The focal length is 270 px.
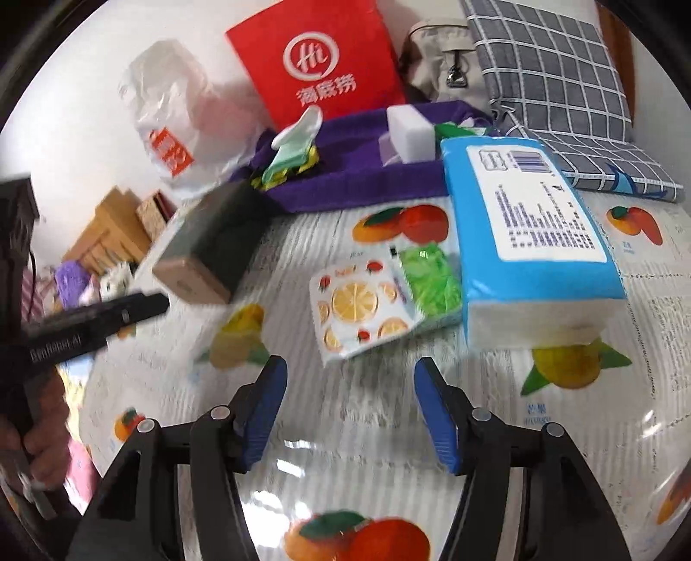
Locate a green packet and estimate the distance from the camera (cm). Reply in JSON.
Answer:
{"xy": [430, 281], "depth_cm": 15.1}

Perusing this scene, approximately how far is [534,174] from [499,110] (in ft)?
0.65

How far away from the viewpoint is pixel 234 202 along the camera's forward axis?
0.23 metres

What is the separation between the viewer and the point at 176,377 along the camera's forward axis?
19.9 cm

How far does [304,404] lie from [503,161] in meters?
0.21

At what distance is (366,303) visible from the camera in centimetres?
14.9

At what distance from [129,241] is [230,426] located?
1.03 metres

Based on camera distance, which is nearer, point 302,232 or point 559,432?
point 559,432

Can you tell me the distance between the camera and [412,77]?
0.31m

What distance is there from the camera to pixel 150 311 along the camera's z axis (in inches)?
5.53

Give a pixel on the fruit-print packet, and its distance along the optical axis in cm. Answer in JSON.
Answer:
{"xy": [361, 309], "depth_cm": 14.8}

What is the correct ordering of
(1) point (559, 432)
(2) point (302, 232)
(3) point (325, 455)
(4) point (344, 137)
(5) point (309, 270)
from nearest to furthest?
1. (1) point (559, 432)
2. (3) point (325, 455)
3. (5) point (309, 270)
4. (2) point (302, 232)
5. (4) point (344, 137)

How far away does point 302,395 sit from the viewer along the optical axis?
15.9 cm

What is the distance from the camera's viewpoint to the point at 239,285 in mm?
244

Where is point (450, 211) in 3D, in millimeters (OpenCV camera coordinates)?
(87, -71, 213)

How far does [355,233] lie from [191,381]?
19.6 centimetres

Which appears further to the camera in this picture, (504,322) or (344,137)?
(344,137)

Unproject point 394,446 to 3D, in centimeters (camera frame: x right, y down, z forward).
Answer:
(2.3, 8.2, 12.4)

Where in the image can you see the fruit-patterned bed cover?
(602, 417)

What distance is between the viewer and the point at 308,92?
0.33 metres

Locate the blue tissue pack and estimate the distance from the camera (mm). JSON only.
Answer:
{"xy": [531, 233], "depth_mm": 106}
